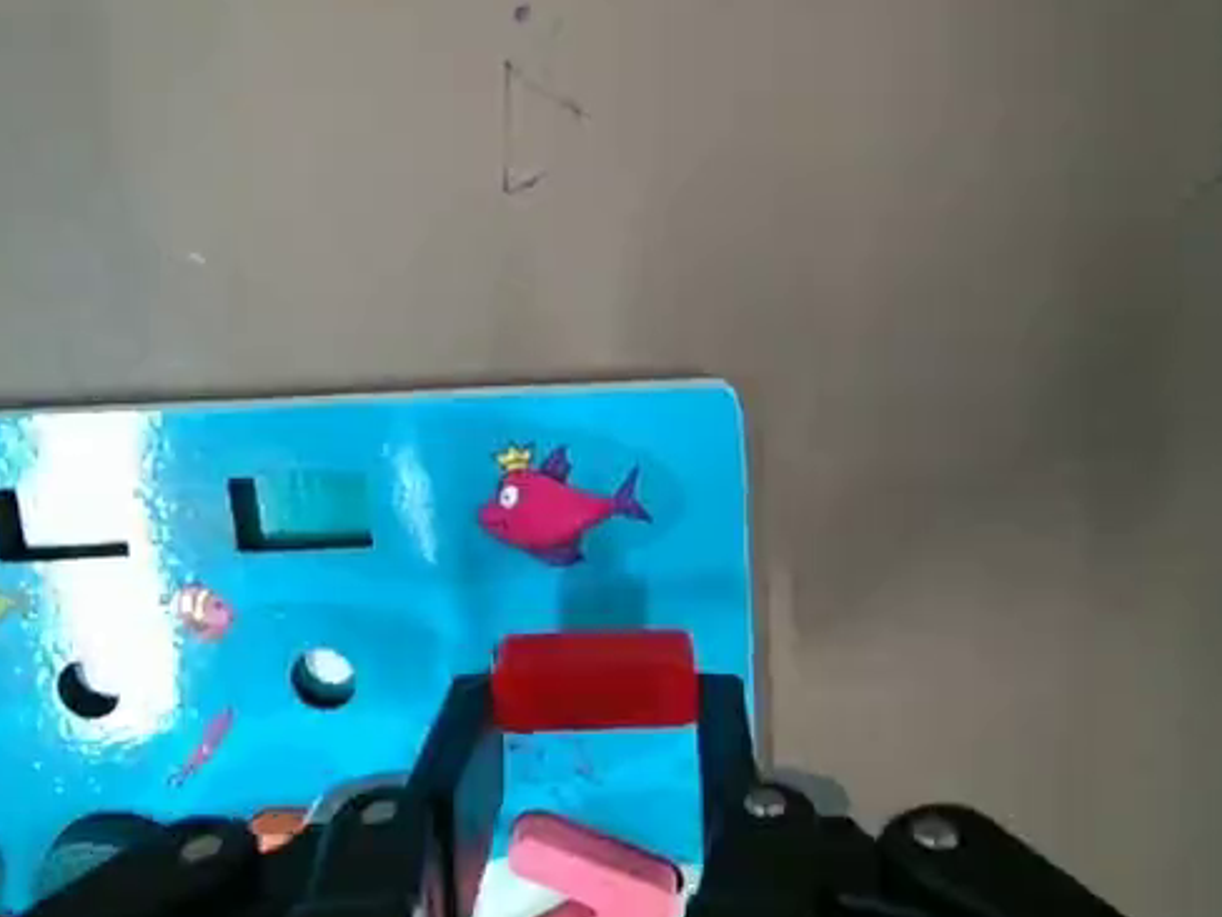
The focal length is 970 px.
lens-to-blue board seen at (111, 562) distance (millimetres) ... 179
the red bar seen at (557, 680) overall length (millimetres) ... 30
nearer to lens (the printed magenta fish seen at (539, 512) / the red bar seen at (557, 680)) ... red bar
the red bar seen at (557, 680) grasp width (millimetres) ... 14
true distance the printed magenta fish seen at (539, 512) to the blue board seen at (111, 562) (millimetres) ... 81
